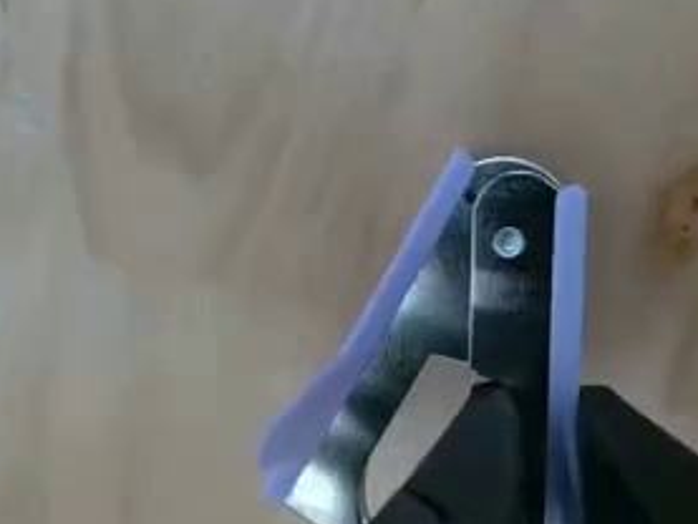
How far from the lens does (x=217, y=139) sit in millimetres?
116

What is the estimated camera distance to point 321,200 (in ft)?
0.379

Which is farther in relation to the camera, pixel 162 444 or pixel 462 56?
pixel 162 444

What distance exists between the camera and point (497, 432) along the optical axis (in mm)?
87

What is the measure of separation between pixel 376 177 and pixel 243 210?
0.065 feet

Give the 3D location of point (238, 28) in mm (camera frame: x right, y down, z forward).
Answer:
(-14, -31, 110)

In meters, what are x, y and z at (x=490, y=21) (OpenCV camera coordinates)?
(0.018, -0.031, 0.103)

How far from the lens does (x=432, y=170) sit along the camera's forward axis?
11.1 centimetres

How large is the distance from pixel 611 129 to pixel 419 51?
0.027 m

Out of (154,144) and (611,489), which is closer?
(611,489)

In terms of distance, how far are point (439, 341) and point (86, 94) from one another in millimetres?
59

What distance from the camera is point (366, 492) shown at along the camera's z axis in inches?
4.51

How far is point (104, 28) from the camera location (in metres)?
0.114

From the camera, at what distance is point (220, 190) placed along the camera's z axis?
0.118 m

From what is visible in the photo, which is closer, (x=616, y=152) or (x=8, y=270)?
(x=616, y=152)

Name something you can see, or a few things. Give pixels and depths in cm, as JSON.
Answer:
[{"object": "remover", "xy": [447, 356], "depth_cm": 10.6}]

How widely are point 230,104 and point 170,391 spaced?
0.151 ft

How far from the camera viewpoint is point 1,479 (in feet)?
0.469
